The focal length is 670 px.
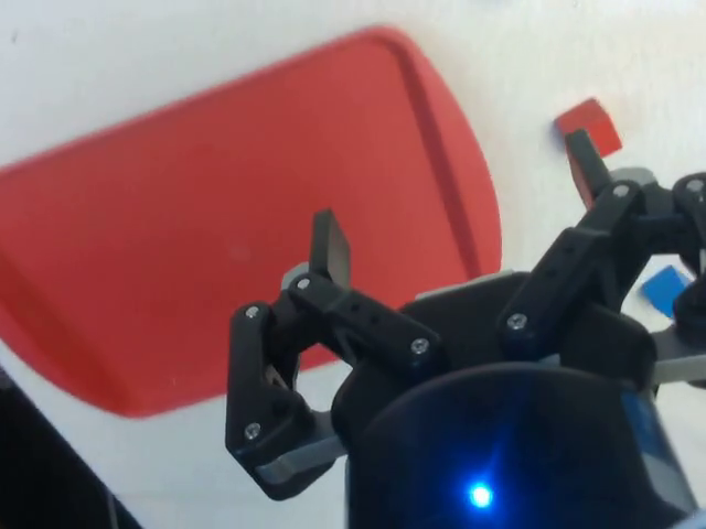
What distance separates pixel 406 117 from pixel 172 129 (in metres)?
0.16

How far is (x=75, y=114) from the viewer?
44.0 cm

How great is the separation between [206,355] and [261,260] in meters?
0.12

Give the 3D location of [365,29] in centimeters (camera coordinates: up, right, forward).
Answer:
(15.2, 0.6, 41.5)

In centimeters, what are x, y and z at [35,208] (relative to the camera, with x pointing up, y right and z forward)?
(4.8, -22.6, 47.9)

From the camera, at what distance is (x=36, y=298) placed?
0.53m

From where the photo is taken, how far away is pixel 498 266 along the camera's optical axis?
51.0 centimetres

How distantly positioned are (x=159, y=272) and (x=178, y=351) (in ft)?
0.28

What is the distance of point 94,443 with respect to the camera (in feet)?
2.13

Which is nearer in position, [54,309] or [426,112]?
[426,112]

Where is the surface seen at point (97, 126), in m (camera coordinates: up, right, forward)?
(0.099, -0.170, 0.446)

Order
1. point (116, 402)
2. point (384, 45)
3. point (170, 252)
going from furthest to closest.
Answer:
point (116, 402)
point (170, 252)
point (384, 45)

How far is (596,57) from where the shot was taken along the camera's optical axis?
438 mm

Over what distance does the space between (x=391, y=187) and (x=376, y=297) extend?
0.340ft

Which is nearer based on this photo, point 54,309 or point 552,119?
point 552,119

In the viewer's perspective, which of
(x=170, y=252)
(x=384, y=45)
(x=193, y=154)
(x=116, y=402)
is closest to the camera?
(x=384, y=45)

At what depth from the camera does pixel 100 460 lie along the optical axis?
666 mm

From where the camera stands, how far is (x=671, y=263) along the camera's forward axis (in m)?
0.55

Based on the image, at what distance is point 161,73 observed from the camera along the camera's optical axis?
1.399ft

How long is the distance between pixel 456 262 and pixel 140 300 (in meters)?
0.25

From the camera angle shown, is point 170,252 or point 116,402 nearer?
point 170,252

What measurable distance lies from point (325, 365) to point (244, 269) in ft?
0.42

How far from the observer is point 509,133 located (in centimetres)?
46.8
